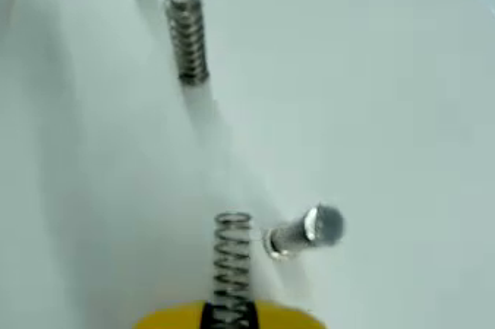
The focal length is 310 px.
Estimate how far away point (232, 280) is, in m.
0.12
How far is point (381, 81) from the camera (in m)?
0.16
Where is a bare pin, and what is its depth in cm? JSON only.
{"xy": [306, 230], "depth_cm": 7.7}
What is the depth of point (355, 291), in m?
0.12
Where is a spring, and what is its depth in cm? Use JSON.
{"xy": [229, 271], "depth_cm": 12.4}
